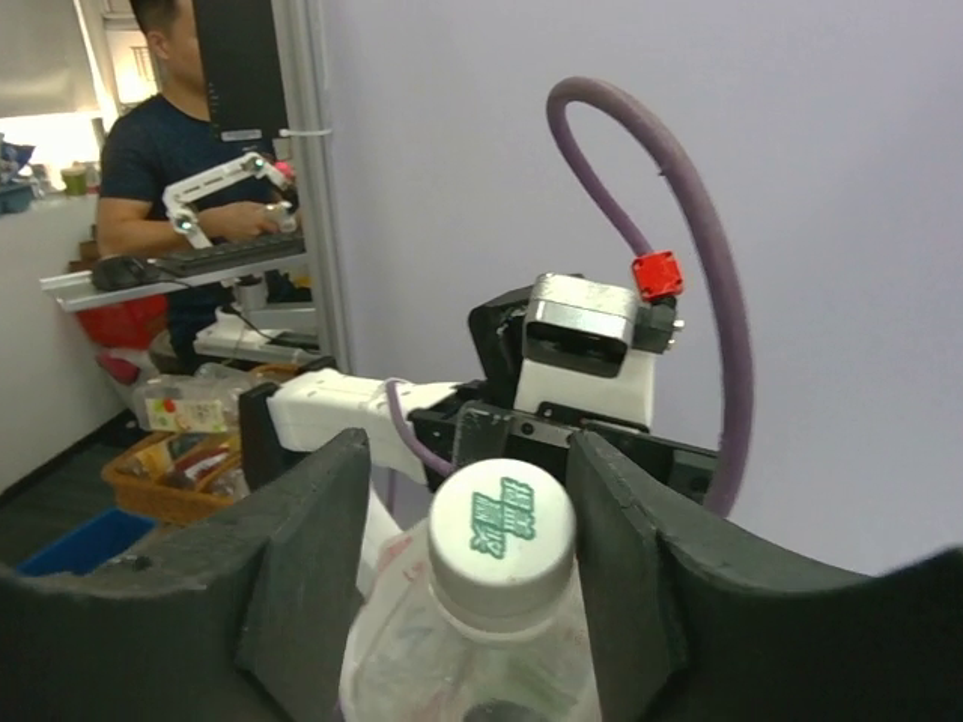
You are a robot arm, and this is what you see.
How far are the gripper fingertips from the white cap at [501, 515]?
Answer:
1.1 inches
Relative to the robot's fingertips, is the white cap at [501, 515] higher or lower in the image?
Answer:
Lower
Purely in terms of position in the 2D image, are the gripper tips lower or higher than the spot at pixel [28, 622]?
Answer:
Higher
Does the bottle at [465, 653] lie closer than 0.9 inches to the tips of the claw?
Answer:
No
